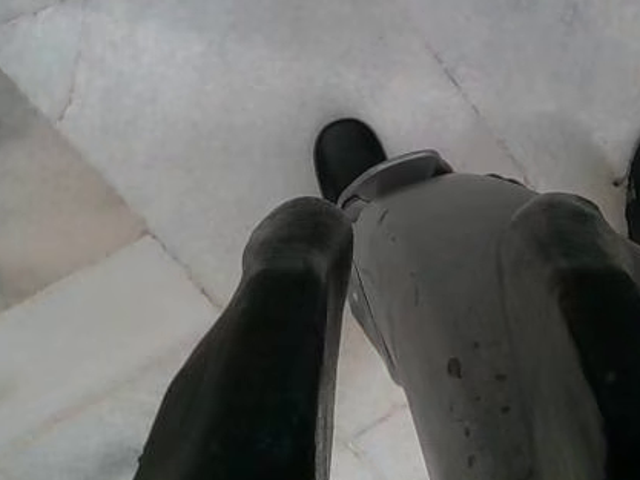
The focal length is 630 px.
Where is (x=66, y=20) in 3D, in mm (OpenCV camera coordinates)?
(-221, -193, 561)

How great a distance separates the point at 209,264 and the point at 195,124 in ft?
0.433

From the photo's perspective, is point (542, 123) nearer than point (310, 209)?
No

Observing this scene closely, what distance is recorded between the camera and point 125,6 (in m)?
0.557

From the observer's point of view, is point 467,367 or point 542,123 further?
point 542,123

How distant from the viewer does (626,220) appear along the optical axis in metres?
0.581

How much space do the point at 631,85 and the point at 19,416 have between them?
2.228 feet

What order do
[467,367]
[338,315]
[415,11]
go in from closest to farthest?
[338,315], [467,367], [415,11]

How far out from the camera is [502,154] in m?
0.584

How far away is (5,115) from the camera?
58.3 cm

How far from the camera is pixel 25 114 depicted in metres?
0.582

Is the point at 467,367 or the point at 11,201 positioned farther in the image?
the point at 11,201

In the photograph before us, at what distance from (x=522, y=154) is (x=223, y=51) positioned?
296 millimetres

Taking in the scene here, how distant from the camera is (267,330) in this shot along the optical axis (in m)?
0.065

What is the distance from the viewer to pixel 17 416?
0.649m

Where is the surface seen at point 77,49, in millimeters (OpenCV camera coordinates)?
(-214, -169, 567)

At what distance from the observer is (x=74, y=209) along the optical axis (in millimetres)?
601

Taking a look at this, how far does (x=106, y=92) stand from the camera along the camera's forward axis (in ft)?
1.886

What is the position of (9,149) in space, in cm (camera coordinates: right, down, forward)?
(-27.9, -8.3, 59.0)

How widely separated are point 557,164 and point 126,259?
424 mm

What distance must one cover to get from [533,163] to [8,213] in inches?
19.54

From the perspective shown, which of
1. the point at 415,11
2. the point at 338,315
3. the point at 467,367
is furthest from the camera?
the point at 415,11

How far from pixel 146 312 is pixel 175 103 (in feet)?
0.660
